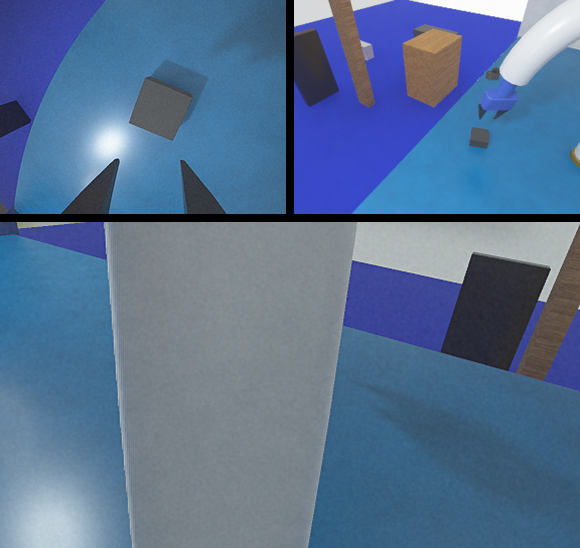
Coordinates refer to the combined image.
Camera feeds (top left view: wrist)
Query: The box at pixel x=160, y=107 — how much sideways and how much up or down to line up in inches? Return JSON. Positive means right and up.
Result: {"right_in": 0.3, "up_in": 0.0}
Query: Along the approach direction, how far must the gripper still advance to reach the box at pixel x=160, y=107 in inches? Return JSON.
Result: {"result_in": 3.6}
